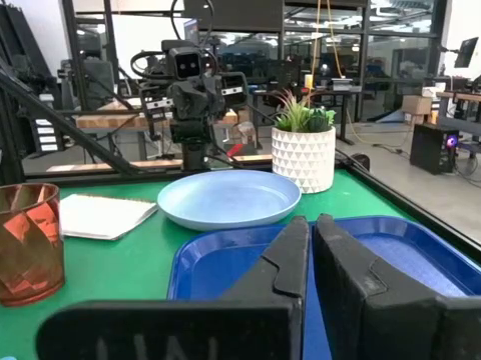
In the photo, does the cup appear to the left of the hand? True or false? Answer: True
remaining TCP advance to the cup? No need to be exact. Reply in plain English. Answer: The cup is 178 millimeters ahead.
